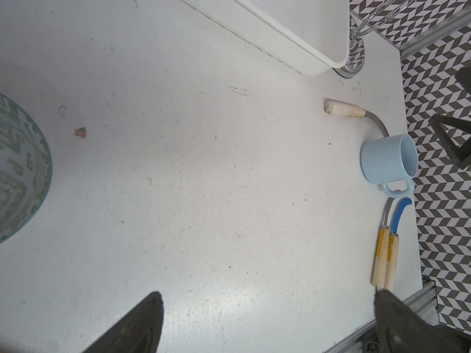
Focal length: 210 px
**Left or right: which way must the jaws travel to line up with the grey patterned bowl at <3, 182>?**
Left

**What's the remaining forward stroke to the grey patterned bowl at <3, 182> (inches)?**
3.6 in

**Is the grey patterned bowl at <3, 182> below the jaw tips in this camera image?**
No

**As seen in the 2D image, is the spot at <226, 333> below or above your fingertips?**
Below

